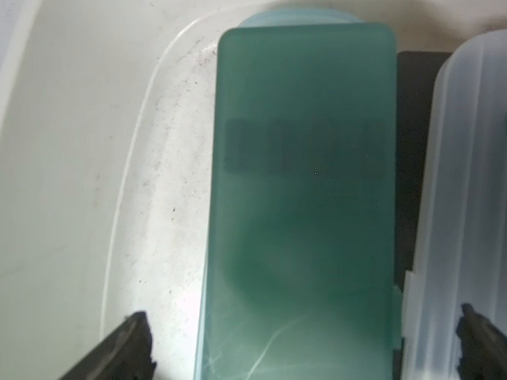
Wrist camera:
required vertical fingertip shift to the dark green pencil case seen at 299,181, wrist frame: 2.3 centimetres up
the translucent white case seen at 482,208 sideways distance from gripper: 7.2 centimetres right
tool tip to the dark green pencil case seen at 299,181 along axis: 3.8 centimetres
